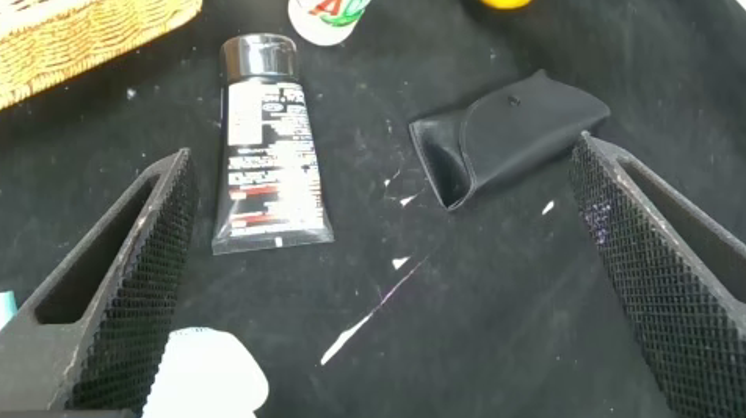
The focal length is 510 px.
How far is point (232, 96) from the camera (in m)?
0.300
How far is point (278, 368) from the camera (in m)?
0.285
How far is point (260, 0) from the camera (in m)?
0.371
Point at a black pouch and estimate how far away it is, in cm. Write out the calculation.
Location: (486, 141)
Edge pixels: (493, 93), (531, 168)
Span in the image = sqrt((531 - 493)**2 + (168 - 93)**2) = 84 px
True span ~ 6.4 cm
Distance from the camera = focal length * true span / span in the image = 510 * 6.4 / 84 = 38.9 cm
